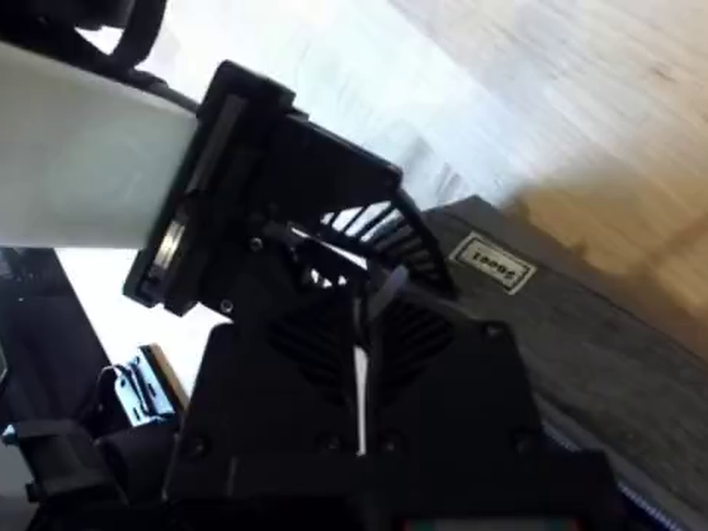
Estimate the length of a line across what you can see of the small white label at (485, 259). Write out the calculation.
Physical size ≈ 3.5 cm
Edges: (457, 243), (525, 282)
Size in pixels = √((525 − 457)² + (282 − 243)²) = 78 px
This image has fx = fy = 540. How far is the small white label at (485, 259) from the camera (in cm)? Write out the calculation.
Depth = focal length × physical size / size in pixels = 540 × 3.5 / 78 = 24.2 cm
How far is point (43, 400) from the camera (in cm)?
67.1
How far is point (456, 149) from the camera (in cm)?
32.1
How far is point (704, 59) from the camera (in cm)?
24.4
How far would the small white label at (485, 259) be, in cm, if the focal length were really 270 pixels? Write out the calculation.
Depth = focal length × physical size / size in pixels = 270 × 3.5 / 78 = 12.1 cm
